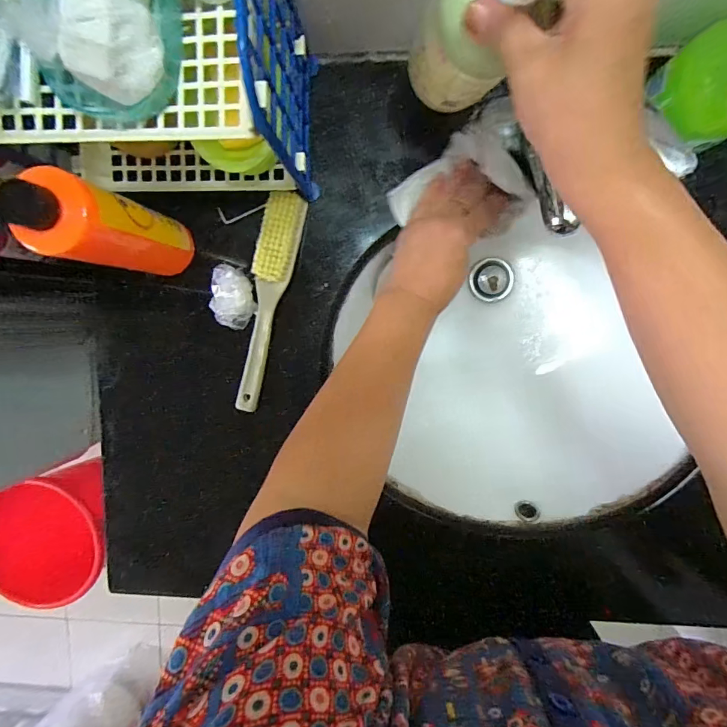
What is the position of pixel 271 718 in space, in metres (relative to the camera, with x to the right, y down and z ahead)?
(-0.037, 0.144, 0.172)

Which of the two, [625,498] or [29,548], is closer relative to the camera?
[625,498]

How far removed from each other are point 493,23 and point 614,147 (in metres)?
0.10

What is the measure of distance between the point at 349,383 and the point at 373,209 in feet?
0.64

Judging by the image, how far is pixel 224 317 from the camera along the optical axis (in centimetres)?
39.7

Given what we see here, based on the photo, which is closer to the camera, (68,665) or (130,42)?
(130,42)

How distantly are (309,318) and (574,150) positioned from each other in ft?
0.96

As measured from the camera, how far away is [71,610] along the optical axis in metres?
1.38

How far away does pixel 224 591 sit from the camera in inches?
8.53

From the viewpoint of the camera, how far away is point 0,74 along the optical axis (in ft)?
0.92

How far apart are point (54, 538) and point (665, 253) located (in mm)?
1378

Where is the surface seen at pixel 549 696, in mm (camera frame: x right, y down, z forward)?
(108, 194, 247)

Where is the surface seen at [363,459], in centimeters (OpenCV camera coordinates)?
(0.0, 7.7, 34.0)

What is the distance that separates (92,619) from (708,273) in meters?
1.86

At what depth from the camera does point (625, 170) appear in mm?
222

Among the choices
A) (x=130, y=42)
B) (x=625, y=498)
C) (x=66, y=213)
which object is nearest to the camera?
(x=130, y=42)

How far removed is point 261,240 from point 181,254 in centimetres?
8.3

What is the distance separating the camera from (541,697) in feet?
0.80

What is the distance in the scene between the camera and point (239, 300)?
41.6 centimetres

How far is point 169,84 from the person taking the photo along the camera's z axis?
0.28 m

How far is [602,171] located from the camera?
226mm

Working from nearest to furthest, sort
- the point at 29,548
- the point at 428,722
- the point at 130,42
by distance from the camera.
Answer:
the point at 428,722
the point at 130,42
the point at 29,548

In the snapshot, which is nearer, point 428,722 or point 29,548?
point 428,722
